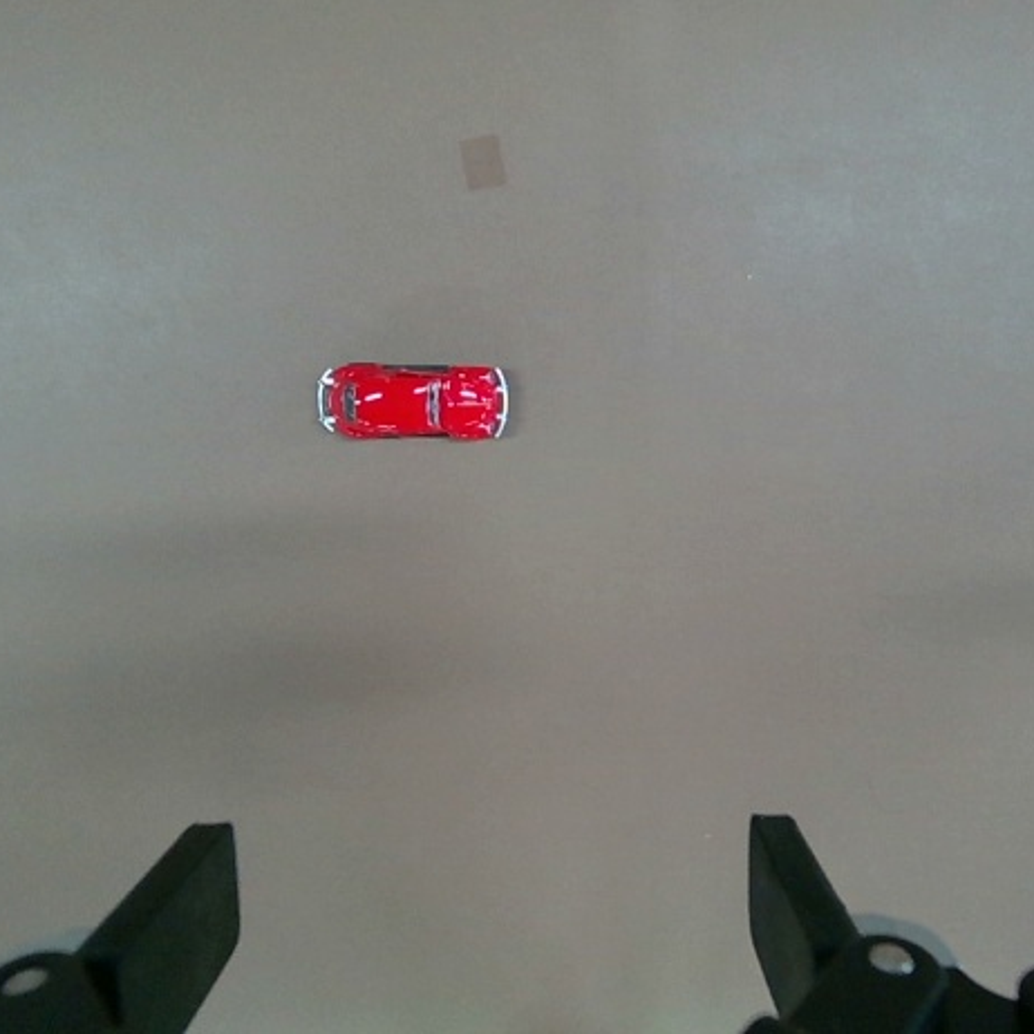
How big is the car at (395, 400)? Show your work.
Physical size ≈ 11.5 cm
Edge pixels: (318, 399), (506, 403)
Size in pixels = √((506 − 318)² + (403 − 399)²) = 188 px
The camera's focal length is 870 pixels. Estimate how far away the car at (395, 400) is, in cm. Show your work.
Distance = focal length × physical size / size in pixels = 870 × 11.5 / 188 = 53.2 cm
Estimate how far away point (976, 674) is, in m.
0.582
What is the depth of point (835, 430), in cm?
55.1
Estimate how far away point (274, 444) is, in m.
0.552
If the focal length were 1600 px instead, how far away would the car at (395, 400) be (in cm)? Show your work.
Distance = focal length × physical size / size in pixels = 1600 × 11.5 / 188 = 97.9 cm
